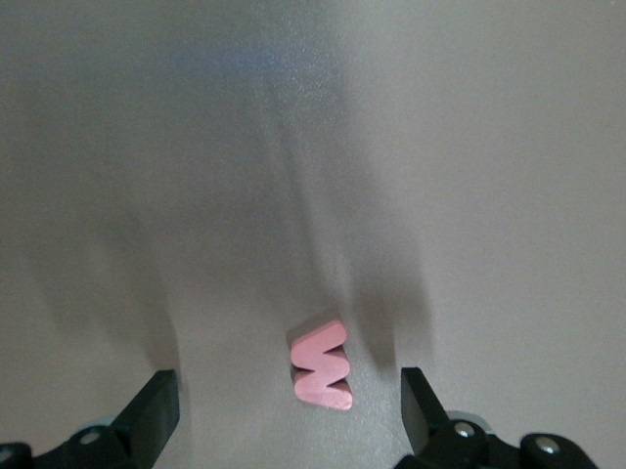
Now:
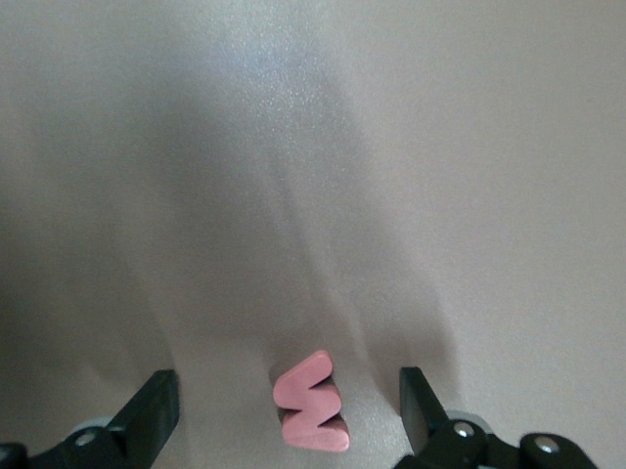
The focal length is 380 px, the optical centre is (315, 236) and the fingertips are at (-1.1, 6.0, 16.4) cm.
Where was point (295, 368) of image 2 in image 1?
[311, 334]
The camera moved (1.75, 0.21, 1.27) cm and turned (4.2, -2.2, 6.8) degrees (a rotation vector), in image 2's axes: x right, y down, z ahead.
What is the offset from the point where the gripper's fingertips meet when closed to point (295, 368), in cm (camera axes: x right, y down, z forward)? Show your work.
Same point in image 1: (311, 334)
Lens distortion: small
With the camera's turn undone = (311, 334) rotated by (-4.2, 2.2, -6.8) degrees = (339, 363)
Shift in x = 339 − 295 = 44 px
Pixels from centre = 339 − 315 = 24 px
Depth = (focal length × move right − pixels from centre × move ahead) / shift = (380 × 1.75 − 24 × 1.27) / 44 = (665 − 30.48) / 44 = 634.52 / 44 = 14.4 cm
Right of the camera = (x − centre x) × depth / focal length = (295 − 315) × 14.4 / 380 = -0.8 cm
Down from the camera = (y − centre y) × depth / focal length = (368 − 236) × 14.4 / 380 = 5.0 cm
From the fingertips = (right, down, depth) − fingertips = (-0.8, 5.0, 14.4) − (-1.1, 6.0, 16.4) = (0.3, -1.0, -2.0) cm
Between the fingers? maybe
